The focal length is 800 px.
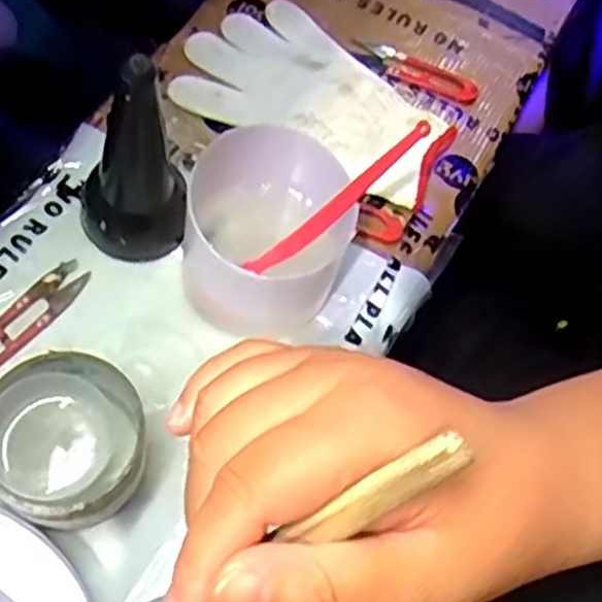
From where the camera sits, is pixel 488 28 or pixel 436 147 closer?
pixel 436 147

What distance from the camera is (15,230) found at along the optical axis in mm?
496

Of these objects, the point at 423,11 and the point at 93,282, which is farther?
the point at 423,11

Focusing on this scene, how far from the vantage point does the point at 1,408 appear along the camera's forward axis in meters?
0.40

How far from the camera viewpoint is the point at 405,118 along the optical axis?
0.58 m

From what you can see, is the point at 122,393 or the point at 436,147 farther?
the point at 436,147

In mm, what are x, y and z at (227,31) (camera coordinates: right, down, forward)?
(-56, -206, 602)

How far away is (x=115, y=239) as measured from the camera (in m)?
0.48

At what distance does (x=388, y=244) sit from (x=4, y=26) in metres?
0.35

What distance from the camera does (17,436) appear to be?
418mm

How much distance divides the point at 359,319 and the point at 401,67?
218 millimetres

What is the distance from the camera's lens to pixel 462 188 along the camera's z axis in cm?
58.0

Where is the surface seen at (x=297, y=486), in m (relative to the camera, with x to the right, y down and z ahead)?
(-0.001, 0.048, 0.209)

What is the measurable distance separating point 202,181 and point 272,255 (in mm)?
62

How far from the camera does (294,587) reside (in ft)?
0.67

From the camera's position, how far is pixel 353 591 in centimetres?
20.5

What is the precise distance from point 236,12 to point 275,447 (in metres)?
0.47

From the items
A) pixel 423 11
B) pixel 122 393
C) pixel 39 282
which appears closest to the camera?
pixel 122 393

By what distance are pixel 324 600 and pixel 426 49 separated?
0.52 meters

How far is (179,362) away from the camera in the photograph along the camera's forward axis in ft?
1.56

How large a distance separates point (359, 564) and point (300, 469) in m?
0.03

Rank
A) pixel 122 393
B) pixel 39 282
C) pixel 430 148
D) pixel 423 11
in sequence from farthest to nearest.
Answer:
pixel 423 11, pixel 430 148, pixel 39 282, pixel 122 393

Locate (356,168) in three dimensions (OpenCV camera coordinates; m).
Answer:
(0.039, -0.094, 0.563)
